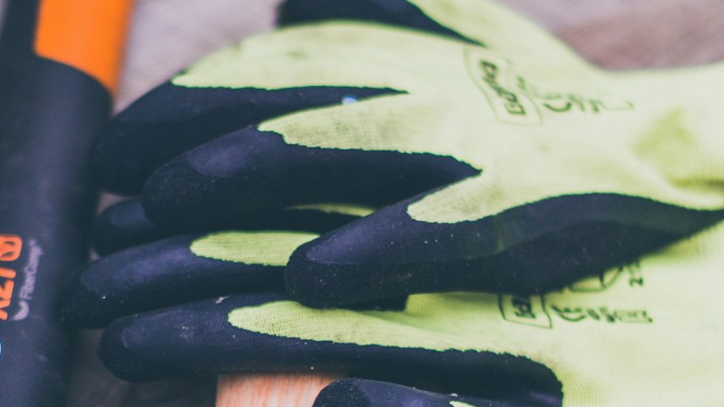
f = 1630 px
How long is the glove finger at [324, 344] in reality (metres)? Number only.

0.120

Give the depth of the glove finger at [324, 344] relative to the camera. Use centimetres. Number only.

43.1

